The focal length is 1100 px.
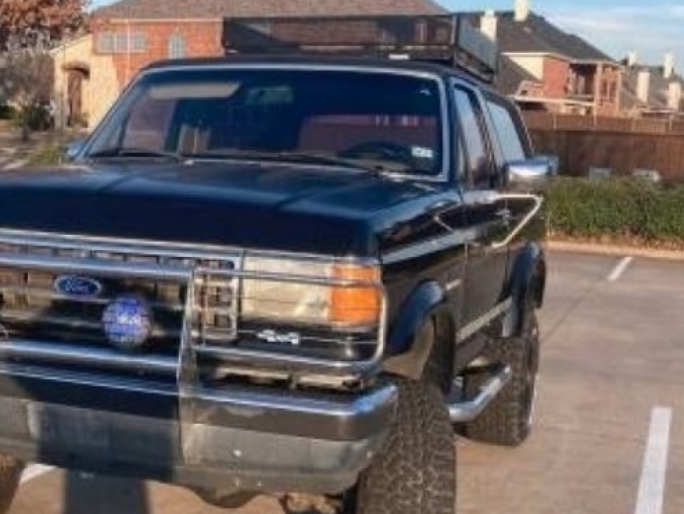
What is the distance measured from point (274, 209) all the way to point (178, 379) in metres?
0.62

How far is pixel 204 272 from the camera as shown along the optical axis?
3.38 meters

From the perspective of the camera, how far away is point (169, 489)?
5260mm

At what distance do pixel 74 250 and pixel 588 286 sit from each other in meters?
11.5

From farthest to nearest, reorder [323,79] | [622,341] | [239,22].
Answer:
[622,341]
[239,22]
[323,79]

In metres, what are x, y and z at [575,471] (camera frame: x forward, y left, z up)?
(6.14, -1.25, -1.16)

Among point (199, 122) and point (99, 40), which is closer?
point (199, 122)

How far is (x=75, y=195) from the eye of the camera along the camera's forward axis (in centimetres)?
362

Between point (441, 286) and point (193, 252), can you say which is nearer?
point (193, 252)

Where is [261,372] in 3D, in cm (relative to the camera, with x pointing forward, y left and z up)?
(343, 25, -36)

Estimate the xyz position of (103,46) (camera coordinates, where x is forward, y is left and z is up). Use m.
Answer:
(48.41, 10.66, 9.42)

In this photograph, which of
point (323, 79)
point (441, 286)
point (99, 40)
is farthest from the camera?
point (99, 40)

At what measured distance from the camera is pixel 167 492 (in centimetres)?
522

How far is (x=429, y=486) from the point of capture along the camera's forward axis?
3.88 m

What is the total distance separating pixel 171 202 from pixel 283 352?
2.02ft

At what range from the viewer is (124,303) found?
3426mm

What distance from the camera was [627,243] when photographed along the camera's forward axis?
19.4 m

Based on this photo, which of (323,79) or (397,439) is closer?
(397,439)

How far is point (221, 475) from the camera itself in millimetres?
3436

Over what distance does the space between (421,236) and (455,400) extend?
1261 millimetres

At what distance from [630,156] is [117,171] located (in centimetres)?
2378

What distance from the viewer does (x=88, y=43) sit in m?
52.8

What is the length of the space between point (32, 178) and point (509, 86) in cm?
3927
